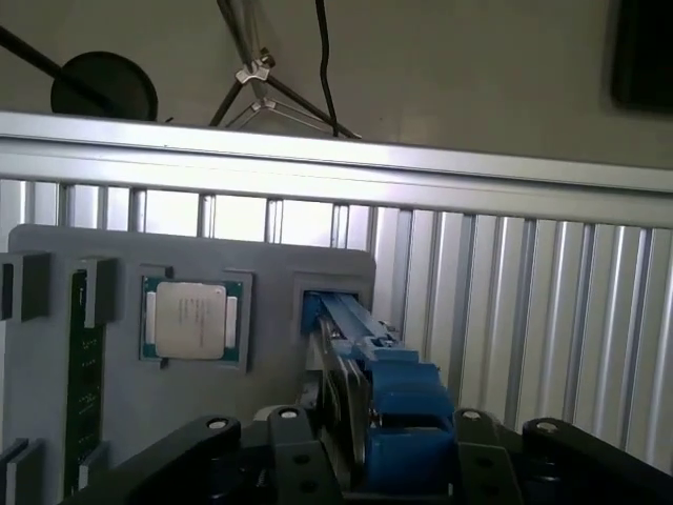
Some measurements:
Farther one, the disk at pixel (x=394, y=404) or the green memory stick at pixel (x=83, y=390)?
Measured from the camera, the farther of the disk at pixel (x=394, y=404) and the green memory stick at pixel (x=83, y=390) is the green memory stick.
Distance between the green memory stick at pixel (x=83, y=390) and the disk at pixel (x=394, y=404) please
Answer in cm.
The disk at pixel (x=394, y=404) lies at a distance from the green memory stick at pixel (x=83, y=390) of about 20 cm.
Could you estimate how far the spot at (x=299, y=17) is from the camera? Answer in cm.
From where the picture was taken, the spot at (x=299, y=17) is about 102 cm away.
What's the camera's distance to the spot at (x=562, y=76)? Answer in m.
In camera coordinates, the spot at (x=562, y=76) has a depth of 1.10 m.
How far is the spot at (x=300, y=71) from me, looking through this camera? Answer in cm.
Measured from the camera, the spot at (x=300, y=71) is 104 cm away.
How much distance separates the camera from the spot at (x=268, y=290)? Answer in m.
Along the camera's viewing axis, the spot at (x=268, y=290) is 0.24 m out.
